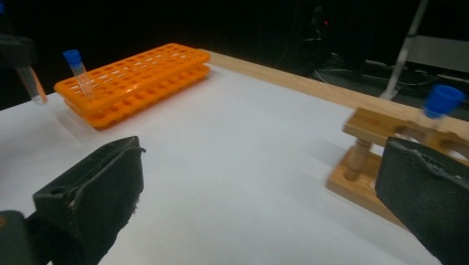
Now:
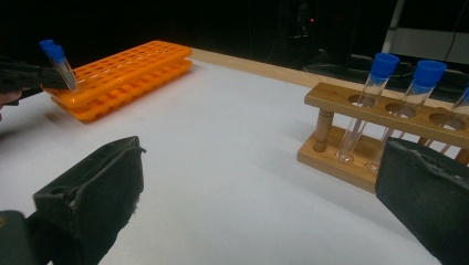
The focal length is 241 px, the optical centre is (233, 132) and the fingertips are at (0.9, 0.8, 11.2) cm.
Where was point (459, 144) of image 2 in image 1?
out of view
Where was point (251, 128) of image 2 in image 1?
[273, 146]
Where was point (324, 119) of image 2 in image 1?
[361, 148]
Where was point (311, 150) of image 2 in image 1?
[342, 178]
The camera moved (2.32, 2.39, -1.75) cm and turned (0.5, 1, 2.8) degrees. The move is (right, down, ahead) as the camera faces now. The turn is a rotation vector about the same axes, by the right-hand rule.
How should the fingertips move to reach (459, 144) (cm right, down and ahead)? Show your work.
Same point in image 1: out of view, so can't triangulate
Depth ≈ 16.5 cm
Right of the camera ≈ 15.7 cm
Down from the camera ≈ 0.8 cm
Offset = (right, down, depth) - fingertips = (15.7, 0.8, 16.5) - (0.9, 0.8, 11.2) = (14.8, 0.0, 5.3) cm
Would the fingertips close on that exact spot? no
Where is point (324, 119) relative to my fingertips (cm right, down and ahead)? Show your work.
Same point in image 1: (361, 148)
Lens distortion: small
Without the rotation = (361, 148) rotated by (-0.5, -1, -2.8) degrees = (356, 144)
Parallax in x = 356 - 324 = 32 px
Pixels from centre = 356 - 233 = 123 px
Depth = (focal length × move right - pixels from centre × move ahead) / parallax = (241 × 2.32 - 123 × (-1.75)) / 32 = (559.12 - (-215.25)) / 32 = 774.37 / 32 = 24.2 cm
Right of the camera = (x - centre x) × depth / focal length = (324 - 233) × 24.2 / 241 = 9.1 cm
Down from the camera = (y - centre y) × depth / focal length = (119 - 132) × 24.2 / 241 = -1.3 cm
Offset = (right, down, depth) - fingertips = (9.1, -1.3, 24.2) - (0.9, 0.8, 11.2) = (8.2, -2.1, 13.0) cm
Would the fingertips close on that exact spot? no
